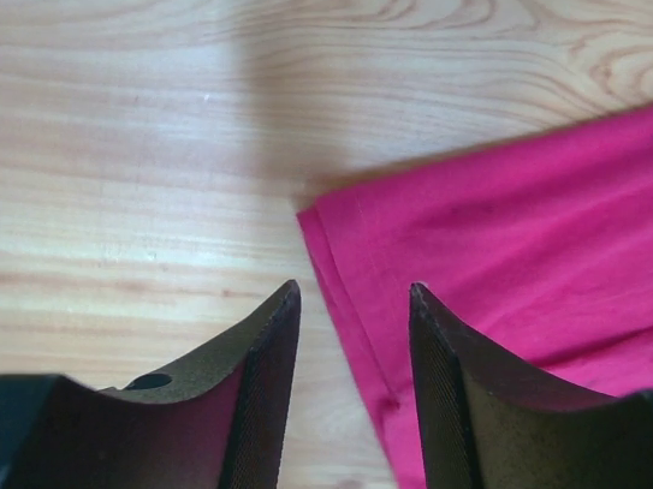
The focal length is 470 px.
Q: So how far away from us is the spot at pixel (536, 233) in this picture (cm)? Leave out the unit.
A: 20.4
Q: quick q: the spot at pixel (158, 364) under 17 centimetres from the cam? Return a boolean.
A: false
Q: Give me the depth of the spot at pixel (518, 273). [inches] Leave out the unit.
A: 8.4
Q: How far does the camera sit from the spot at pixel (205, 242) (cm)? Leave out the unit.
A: 19.6
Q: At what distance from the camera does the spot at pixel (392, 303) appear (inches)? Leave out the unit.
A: 8.6
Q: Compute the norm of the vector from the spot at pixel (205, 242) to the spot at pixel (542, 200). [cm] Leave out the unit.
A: 14.4
